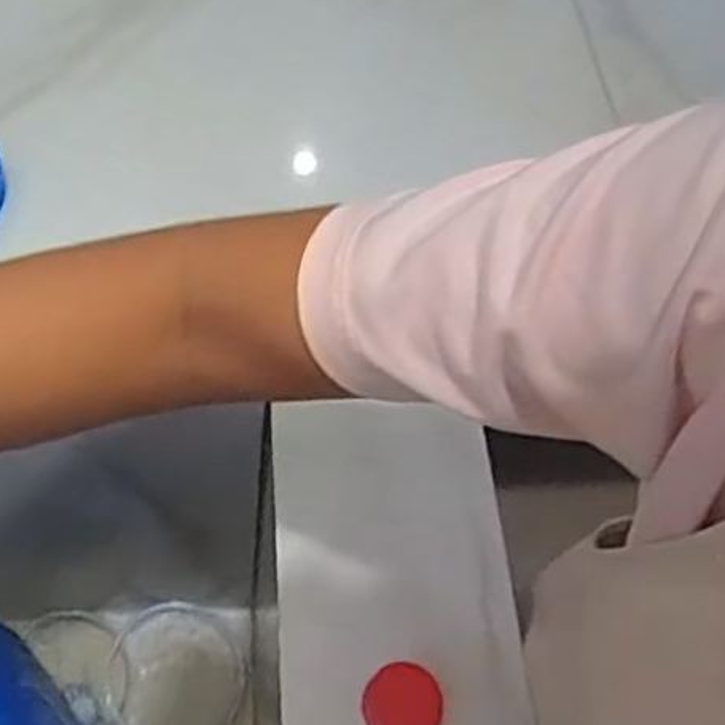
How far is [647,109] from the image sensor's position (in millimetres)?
828

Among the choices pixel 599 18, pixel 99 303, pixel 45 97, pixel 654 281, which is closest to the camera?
pixel 654 281

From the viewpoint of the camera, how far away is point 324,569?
1.757ft

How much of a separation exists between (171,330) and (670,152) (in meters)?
0.177

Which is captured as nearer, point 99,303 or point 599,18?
point 99,303

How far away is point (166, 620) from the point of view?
0.906 metres

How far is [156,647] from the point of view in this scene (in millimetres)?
902

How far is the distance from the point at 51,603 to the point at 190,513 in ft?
0.518

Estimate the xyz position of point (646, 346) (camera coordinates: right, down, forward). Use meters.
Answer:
(0.075, -0.005, 0.256)

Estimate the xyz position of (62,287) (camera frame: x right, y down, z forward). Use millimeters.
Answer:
(-106, -26, 318)

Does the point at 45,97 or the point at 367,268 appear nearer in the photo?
the point at 367,268

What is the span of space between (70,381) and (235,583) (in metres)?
0.627

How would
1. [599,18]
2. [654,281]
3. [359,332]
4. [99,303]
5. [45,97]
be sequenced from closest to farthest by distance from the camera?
[654,281]
[359,332]
[99,303]
[45,97]
[599,18]

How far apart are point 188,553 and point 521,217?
2.328ft

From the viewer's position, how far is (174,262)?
333 millimetres

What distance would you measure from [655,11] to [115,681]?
0.833 m

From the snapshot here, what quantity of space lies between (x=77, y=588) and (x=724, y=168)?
79.8 centimetres

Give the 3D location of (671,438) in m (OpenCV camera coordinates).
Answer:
(0.087, 0.021, 0.276)

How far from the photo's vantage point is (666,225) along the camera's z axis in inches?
9.66

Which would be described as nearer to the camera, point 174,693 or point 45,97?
point 45,97

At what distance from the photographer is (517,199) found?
0.272m

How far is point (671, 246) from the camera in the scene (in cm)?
24.4

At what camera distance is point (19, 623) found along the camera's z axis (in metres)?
0.892
